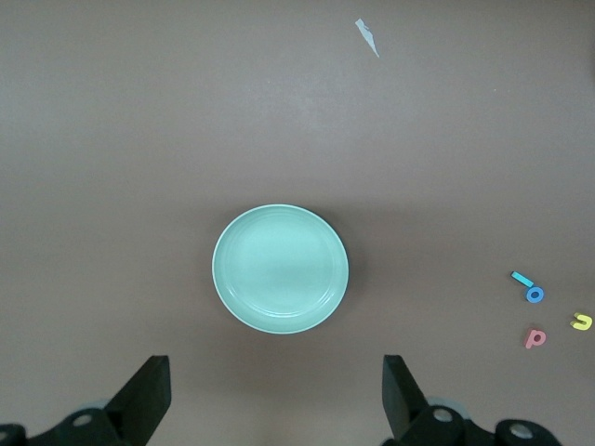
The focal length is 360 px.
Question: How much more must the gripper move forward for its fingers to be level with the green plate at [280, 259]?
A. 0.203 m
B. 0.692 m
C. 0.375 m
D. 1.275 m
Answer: C

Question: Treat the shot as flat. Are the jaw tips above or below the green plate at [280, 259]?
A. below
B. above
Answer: A

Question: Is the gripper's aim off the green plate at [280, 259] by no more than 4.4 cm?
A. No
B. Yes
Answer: B

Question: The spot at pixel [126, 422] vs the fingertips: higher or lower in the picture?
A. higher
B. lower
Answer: B

